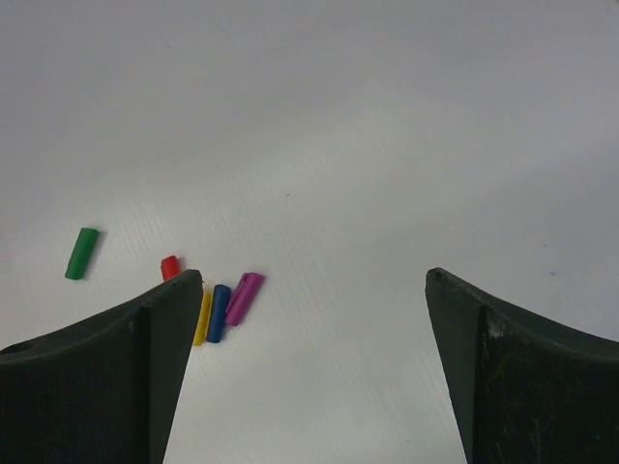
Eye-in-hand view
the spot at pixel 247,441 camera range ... 10.7 inches
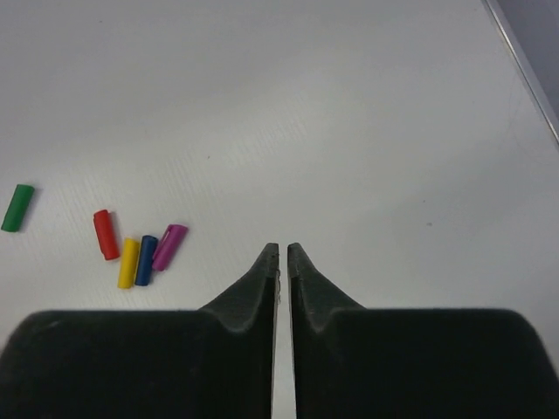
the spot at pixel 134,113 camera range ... 11.9 inches
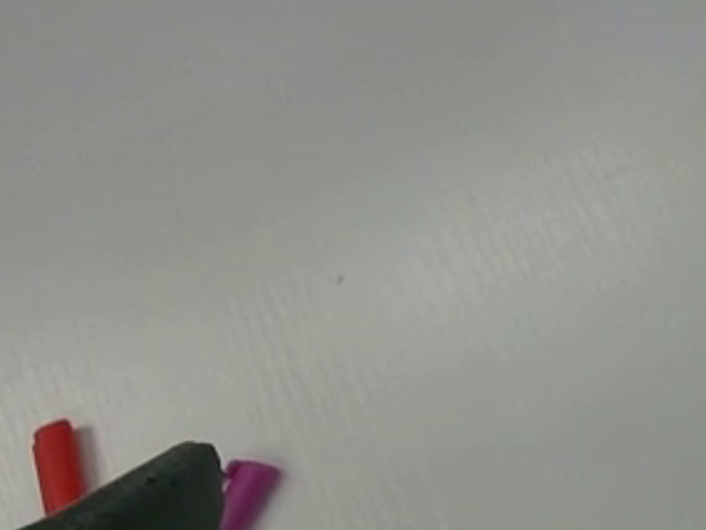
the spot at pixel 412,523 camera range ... 11.5 inches
